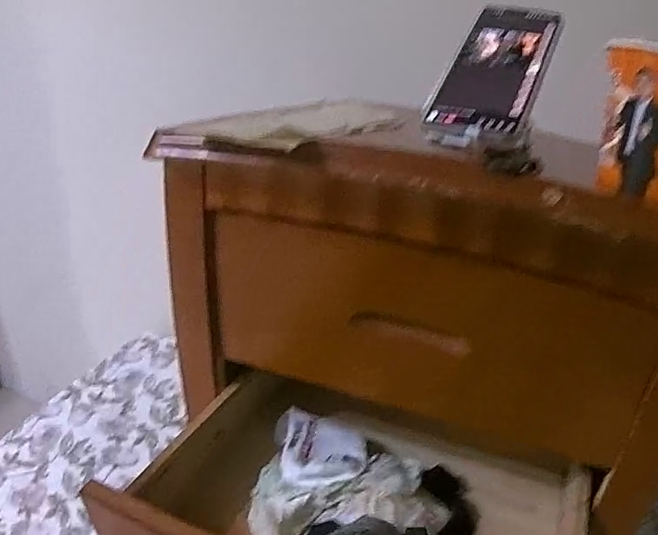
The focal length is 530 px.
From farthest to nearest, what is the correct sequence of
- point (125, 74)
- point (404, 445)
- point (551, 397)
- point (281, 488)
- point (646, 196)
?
point (125, 74) > point (404, 445) > point (281, 488) > point (551, 397) > point (646, 196)

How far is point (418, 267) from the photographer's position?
39.8 centimetres

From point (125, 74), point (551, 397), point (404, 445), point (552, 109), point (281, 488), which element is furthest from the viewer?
point (125, 74)

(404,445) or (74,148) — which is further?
(74,148)

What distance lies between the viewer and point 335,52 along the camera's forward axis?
0.766 m

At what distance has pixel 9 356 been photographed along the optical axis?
152.0 cm

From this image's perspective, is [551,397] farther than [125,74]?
No

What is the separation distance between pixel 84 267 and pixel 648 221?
3.904 ft

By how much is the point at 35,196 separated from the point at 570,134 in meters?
1.173

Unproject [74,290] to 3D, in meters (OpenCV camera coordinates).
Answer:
(-0.642, 0.026, 1.238)

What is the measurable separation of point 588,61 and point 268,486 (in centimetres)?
64.1

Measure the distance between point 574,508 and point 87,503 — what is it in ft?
1.338

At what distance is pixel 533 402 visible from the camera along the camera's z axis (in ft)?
1.281

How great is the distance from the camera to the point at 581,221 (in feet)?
0.992

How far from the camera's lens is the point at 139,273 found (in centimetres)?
110.9

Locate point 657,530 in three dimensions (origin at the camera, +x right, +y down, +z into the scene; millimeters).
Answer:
(489, 367, 605)

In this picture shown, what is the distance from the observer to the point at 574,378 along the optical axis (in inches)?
14.50

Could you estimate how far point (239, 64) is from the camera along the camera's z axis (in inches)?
33.13

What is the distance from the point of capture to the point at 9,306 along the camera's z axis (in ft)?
4.620

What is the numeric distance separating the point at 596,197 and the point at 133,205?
0.942m

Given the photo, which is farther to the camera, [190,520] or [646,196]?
[190,520]

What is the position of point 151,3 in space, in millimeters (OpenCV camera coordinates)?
(-330, -508, 867)

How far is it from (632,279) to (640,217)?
0.181 ft
